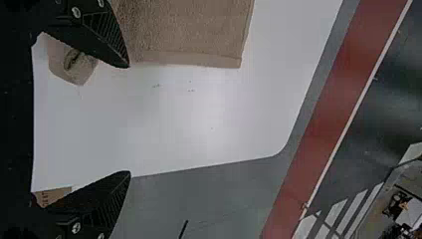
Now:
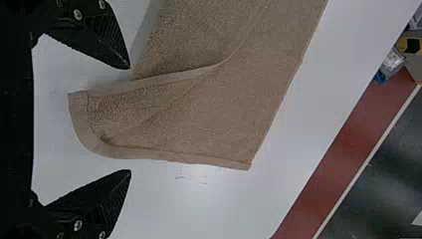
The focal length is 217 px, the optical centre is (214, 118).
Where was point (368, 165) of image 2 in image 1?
[374, 79]
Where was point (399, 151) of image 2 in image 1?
[404, 59]
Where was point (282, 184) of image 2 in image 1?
[283, 84]
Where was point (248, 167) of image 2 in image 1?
[239, 63]
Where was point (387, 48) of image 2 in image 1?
out of view
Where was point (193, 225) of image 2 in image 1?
[193, 143]
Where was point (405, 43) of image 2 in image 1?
out of view
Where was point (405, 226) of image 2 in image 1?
[413, 133]
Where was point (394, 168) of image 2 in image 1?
[400, 78]
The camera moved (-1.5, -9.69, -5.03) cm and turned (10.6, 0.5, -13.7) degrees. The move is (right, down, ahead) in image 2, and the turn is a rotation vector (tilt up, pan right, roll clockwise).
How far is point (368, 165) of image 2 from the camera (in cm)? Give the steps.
Same point in image 1: (374, 79)
Lens distortion: small
Without the rotation = (374, 79) rotated by (-10.6, -0.5, 13.7) degrees = (371, 158)
Parallax in y = 158 - 165 = -7 px, too small to triangulate
Depth by eye ≈ 259.1 cm
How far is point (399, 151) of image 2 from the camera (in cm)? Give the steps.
Same point in image 1: (404, 59)
Lens distortion: small
Without the rotation = (404, 59) rotated by (-10.6, -0.5, 13.7) degrees = (402, 145)
Parallax in y = 145 - 151 = -6 px, too small to triangulate
Depth by eye ≈ 285.9 cm
